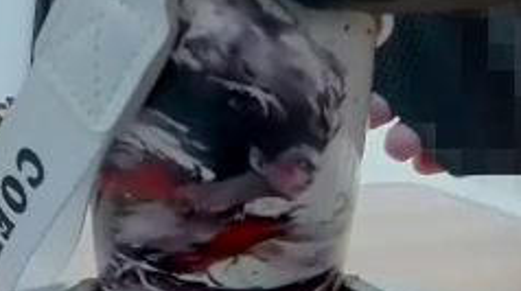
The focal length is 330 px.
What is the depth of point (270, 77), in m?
0.055
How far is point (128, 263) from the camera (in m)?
0.066
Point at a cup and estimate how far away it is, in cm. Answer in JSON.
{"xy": [226, 189], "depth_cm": 5.9}
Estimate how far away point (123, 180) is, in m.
0.063
